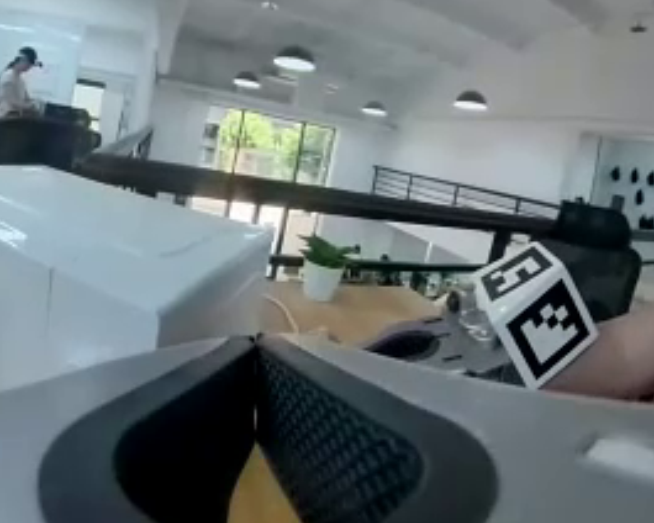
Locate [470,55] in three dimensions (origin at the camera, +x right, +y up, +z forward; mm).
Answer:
(2308, 2975, 5031)

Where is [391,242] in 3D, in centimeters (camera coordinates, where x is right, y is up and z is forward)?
(93.3, 25.1, 555.8)

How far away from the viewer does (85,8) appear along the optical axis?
3173mm

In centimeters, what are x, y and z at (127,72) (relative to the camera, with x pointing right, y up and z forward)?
(-253.8, 231.2, 386.5)

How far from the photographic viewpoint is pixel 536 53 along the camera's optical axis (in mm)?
4435

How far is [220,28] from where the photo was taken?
4.28 metres

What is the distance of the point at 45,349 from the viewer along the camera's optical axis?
25.4 centimetres

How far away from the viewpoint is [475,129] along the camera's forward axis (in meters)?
5.28

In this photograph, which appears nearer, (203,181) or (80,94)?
(203,181)

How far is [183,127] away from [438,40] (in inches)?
151.27

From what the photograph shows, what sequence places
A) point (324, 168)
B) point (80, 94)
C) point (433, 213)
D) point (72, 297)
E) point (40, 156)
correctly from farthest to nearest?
point (324, 168)
point (80, 94)
point (433, 213)
point (40, 156)
point (72, 297)

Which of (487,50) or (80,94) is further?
(487,50)

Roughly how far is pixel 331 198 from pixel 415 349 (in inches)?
33.94

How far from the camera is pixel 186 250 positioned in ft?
1.16

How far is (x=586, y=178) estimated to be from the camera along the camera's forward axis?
434.6 cm

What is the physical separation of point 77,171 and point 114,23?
13.585 ft

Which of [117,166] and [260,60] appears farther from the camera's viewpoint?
[260,60]

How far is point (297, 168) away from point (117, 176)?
453.3 cm

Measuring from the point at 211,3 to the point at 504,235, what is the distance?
14.647ft

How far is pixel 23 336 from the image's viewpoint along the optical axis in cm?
25.6

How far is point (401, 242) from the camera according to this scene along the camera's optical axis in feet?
18.36

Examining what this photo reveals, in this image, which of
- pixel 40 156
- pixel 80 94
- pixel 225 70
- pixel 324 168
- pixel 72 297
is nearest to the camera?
pixel 72 297

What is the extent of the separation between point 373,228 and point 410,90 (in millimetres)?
2353
